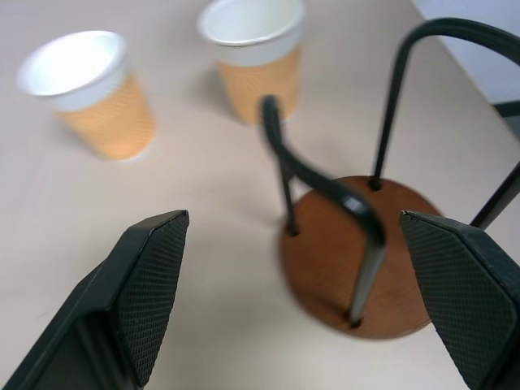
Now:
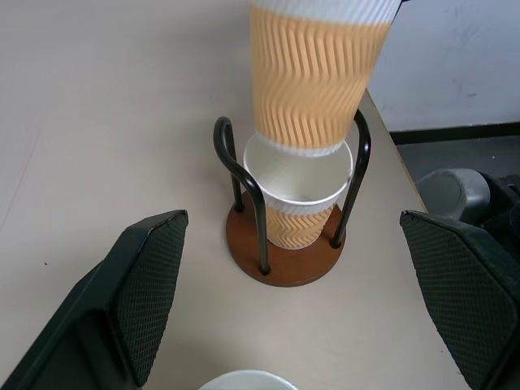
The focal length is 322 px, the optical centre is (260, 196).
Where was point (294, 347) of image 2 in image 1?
out of view
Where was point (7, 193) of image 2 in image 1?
[8, 219]
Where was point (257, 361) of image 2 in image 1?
out of view
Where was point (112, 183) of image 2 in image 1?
[126, 199]
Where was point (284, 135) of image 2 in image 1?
moved
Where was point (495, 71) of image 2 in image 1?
out of view
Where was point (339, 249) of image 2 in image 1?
hidden
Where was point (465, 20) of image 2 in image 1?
out of view
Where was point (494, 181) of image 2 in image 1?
out of view
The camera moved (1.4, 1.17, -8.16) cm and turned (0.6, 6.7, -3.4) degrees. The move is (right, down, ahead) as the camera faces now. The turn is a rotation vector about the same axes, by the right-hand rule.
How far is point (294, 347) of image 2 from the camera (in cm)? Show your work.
In image 1: out of view, so can't triangulate
Depth ~ 24.0 cm
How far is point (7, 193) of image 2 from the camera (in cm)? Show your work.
In image 1: (8, 219)
Lens distortion: too large to triangulate
Depth ~ 32.3 cm
